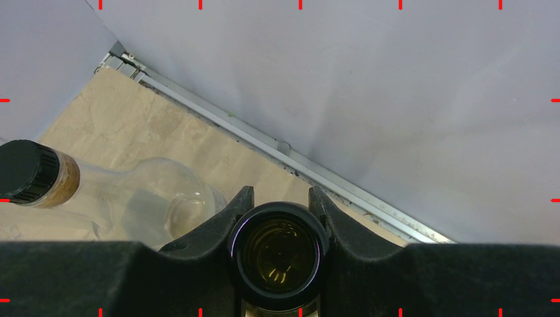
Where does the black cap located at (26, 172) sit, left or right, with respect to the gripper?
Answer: left
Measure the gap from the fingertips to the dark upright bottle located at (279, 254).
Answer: 2.2 inches
